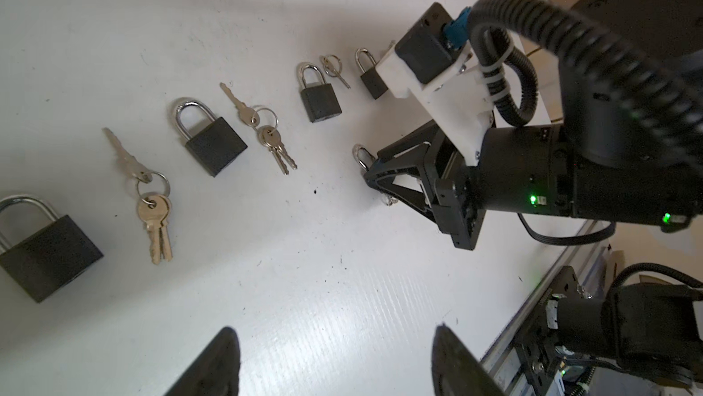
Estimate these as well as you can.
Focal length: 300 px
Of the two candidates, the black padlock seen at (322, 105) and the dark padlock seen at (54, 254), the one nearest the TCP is the dark padlock.
